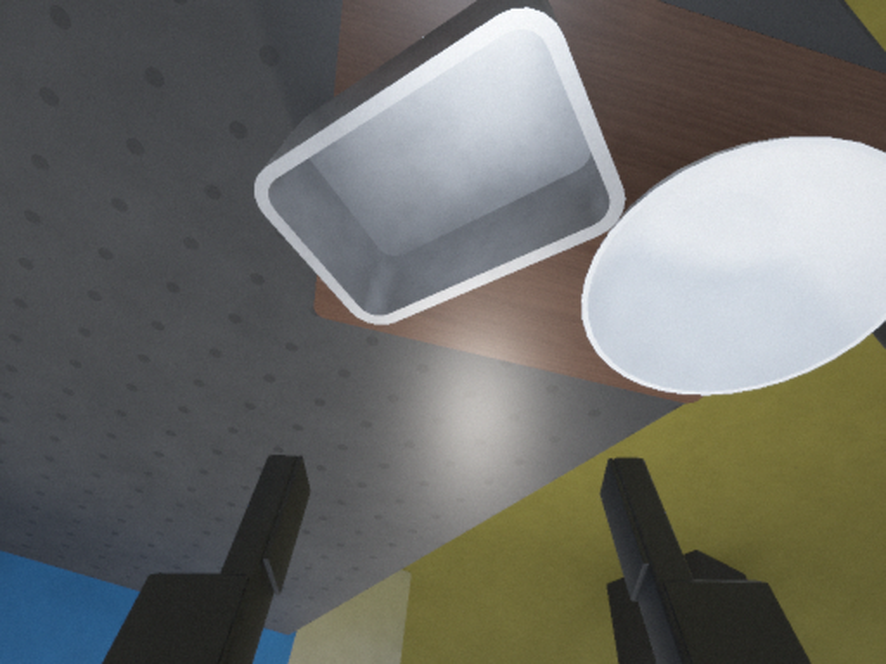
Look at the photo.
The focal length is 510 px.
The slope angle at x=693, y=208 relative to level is 2°.
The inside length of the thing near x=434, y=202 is 134 millimetres.
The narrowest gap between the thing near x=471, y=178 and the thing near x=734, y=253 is 9 millimetres.
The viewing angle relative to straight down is 42°.
